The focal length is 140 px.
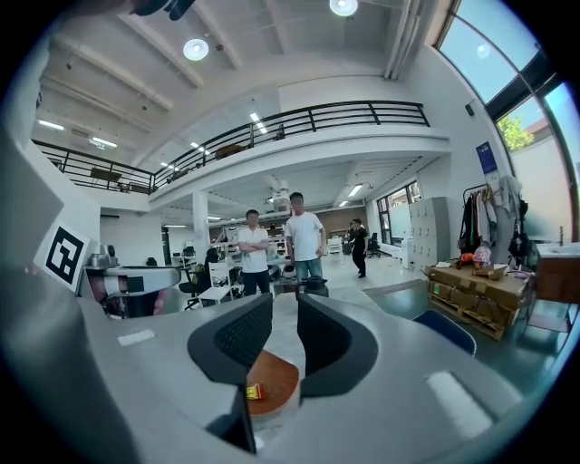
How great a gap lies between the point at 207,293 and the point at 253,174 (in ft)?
6.944

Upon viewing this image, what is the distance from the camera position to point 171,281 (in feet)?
0.485

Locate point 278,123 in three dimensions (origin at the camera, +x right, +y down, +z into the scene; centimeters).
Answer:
(-18.8, -216.0, 244.8)

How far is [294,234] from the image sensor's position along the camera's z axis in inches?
76.21

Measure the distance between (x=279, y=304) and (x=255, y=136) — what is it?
3.023 metres

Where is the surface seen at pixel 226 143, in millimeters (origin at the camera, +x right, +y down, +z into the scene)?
(-1526, -2083, 2924)

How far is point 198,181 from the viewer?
2.627 meters

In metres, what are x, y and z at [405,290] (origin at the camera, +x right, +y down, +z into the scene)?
(2.255, 1.204, 2.015)

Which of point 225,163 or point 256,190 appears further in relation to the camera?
point 256,190

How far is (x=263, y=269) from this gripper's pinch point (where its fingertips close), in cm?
186.3

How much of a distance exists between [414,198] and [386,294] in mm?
3048

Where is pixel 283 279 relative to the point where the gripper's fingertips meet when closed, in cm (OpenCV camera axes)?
(-7.2, 84.1, 216.8)

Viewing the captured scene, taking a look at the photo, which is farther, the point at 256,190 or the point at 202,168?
the point at 256,190

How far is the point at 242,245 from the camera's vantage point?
1773 mm

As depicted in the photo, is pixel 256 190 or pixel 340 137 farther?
pixel 256 190

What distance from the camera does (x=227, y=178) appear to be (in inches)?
95.99

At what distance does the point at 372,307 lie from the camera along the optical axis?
24.97 inches

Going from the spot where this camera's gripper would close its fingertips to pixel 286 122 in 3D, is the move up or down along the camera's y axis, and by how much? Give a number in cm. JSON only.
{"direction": "up", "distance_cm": 220.4}

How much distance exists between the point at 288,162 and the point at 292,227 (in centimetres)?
111.0

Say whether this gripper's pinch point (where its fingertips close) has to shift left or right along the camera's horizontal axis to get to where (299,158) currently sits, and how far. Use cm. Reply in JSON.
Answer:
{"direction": "right", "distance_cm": 20.0}

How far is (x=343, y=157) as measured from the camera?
2.036 m

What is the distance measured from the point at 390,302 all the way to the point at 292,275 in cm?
175.1

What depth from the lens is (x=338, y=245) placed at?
5164 millimetres

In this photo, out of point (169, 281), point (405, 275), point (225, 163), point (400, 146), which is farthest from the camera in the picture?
point (405, 275)

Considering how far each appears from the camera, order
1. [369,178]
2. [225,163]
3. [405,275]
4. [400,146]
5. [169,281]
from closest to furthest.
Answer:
[169,281] → [400,146] → [225,163] → [405,275] → [369,178]

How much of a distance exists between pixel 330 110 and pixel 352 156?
1.195 metres

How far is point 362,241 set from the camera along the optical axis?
11.227 ft
